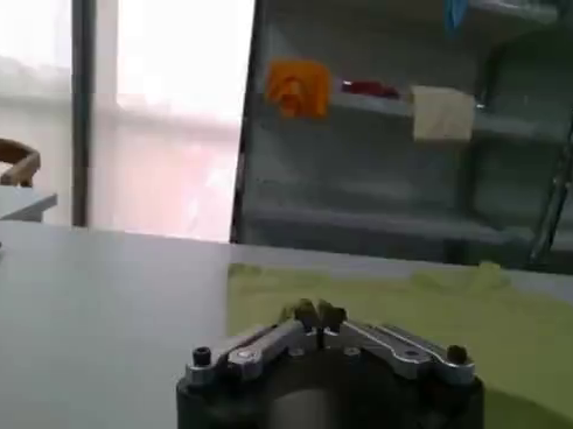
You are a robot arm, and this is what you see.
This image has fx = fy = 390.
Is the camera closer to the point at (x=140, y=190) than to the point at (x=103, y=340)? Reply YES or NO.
NO

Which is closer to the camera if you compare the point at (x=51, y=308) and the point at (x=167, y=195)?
the point at (x=51, y=308)

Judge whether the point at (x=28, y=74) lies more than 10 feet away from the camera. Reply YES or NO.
NO

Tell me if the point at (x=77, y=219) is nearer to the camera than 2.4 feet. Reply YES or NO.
NO

